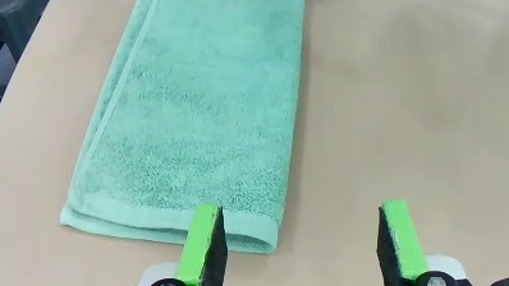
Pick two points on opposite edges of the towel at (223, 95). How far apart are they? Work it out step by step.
Real size: about 17.9 cm
Edge pixels: (104, 82), (296, 104)
Size in pixels = sqrt((296 - 104)^2 + (104 - 82)^2) = 193 px
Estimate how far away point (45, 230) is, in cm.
31.5
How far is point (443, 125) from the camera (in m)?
0.419
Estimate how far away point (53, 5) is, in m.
0.466
